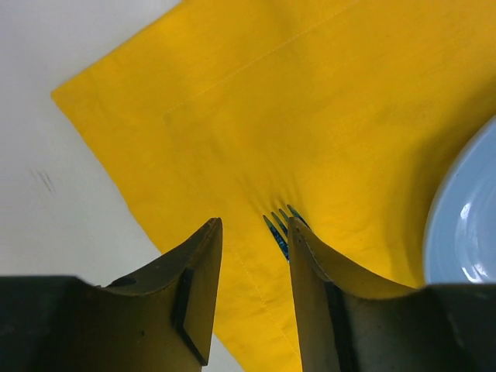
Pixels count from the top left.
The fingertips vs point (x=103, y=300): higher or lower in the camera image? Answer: higher
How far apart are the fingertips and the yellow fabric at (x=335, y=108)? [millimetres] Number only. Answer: 80
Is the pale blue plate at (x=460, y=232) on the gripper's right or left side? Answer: right
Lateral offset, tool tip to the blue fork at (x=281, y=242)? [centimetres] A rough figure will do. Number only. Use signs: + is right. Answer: 2
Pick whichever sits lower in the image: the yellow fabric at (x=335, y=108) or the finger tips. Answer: the finger tips
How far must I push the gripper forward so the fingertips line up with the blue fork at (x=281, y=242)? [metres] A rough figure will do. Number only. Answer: 0.02
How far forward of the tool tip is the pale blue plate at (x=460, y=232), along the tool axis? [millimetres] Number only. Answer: 16
